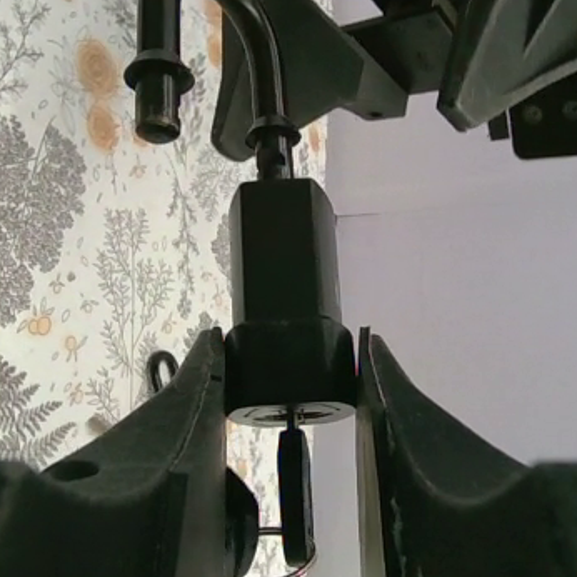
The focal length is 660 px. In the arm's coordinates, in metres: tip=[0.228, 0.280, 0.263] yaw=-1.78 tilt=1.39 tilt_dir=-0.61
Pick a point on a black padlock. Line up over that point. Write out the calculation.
Black padlock: pixel (284, 282)
Going straight down, the gripper lands: left of the picture
Error right in the picture ≈ -0.021 m (measured in the arm's xy plane; from this camera angle, the point appears right of the landing spot)
Error up in the picture ≈ 0.010 m
Picture right, in the arm's axes = (cos(yaw), sin(yaw)) = (cos(-1.78), sin(-1.78)) = (-0.208, -0.978)
Picture up, in the arm's axes = (-sin(yaw), cos(yaw)) = (0.978, -0.208)
Move = error right × picture right + error up × picture up = -0.021 × (-0.208, -0.978) + 0.010 × (0.978, -0.208) = (0.014, 0.018) m
Goal = tip + move = (0.228, 0.280) + (0.014, 0.018) = (0.242, 0.298) m
Length of the move = √(0.014² + 0.018²) = 0.023 m
Already lined up (within 0.02 m)? 0.023 ≥ 0.02, so no
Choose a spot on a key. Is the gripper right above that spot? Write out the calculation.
Key: pixel (296, 489)
Going straight down, the gripper lands: left of the picture
Error right in the picture ≈ -0.005 m (measured in the arm's xy plane; from this camera angle, the point appears right of the landing spot)
Error up in the picture ≈ -0.031 m
Picture right, in the arm's axes = (cos(yaw), sin(yaw)) = (cos(-1.78), sin(-1.78)) = (-0.208, -0.978)
Picture up, in the arm's axes = (-sin(yaw), cos(yaw)) = (0.978, -0.208)
Move = error right × picture right + error up × picture up = -0.005 × (-0.208, -0.978) + (-0.031) × (0.978, -0.208) = (-0.029, 0.011) m
Goal = tip + move = (0.228, 0.280) + (-0.029, 0.011) = (0.199, 0.291) m
Length of the move = √((-0.029)² + 0.011²) = 0.031 m
Lined up (within 0.02 m)? 0.031 ≥ 0.02, so no
